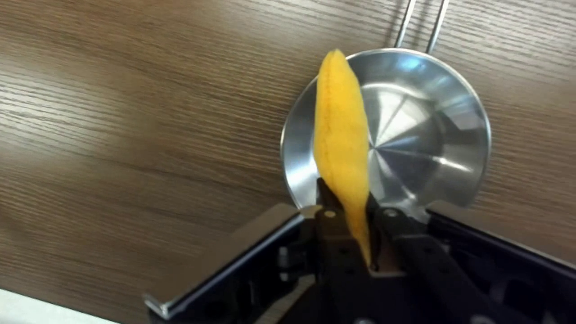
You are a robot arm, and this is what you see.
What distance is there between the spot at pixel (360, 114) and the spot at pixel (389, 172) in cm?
9.8 cm
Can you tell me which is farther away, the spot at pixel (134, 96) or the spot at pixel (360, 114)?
the spot at pixel (134, 96)
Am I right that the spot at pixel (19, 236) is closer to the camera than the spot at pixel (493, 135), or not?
nope
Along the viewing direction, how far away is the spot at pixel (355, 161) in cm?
15.5 cm
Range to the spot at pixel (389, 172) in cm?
24.9 cm
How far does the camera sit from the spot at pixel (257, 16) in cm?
23.9 cm
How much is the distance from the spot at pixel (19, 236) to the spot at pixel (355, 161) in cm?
31.6 cm
